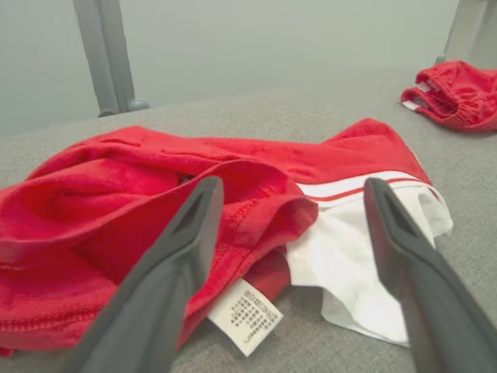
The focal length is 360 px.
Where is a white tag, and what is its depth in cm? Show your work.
Position in the image: (243, 313)
Endpoints: (226, 333), (264, 296)
Size in pixels = √((264 - 226)² + (333 - 296)²) = 53 px
Actual size ≈ 2.5 cm
Depth = focal length · actual size / size in pixels = 360 · 2.5 / 53 = 17.0 cm
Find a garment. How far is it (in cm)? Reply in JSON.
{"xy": [475, 100], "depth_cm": 37.9}
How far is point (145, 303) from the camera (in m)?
0.069
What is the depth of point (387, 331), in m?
0.191
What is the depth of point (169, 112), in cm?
36.5
